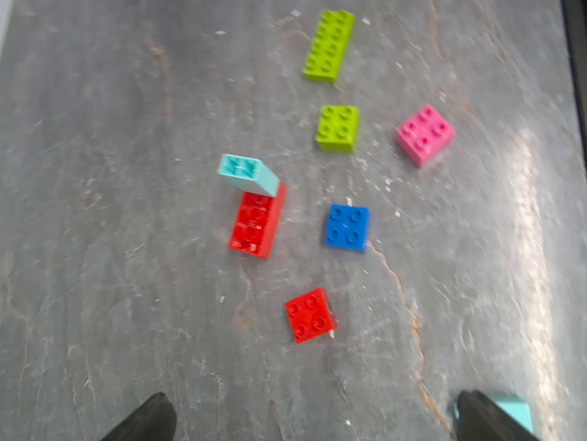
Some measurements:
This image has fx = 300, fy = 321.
- Would you say the lime brick at column 337, row 22 is less than 700 mm from the gripper's fingertips?
(A) No
(B) Yes
- (B)
- What's the depth of the light-blue lego brick at column 250, row 175 in this frame?
(A) 136 mm
(B) 47 mm
(C) 80 mm
(D) 232 mm
- (D)
- How far must the arm move sideways so the gripper is aligned with the light-blue lego brick at column 250, row 175?
(A) right by 50 mm
(B) left by 50 mm
- (B)
- I need to center on the blue brick at column 349, row 219. Shift left or right?
(A) right
(B) left
- (A)
- What's the distance from my viewpoint to the blue brick at column 349, row 219?
(A) 516 mm
(B) 241 mm
(C) 353 mm
- (B)
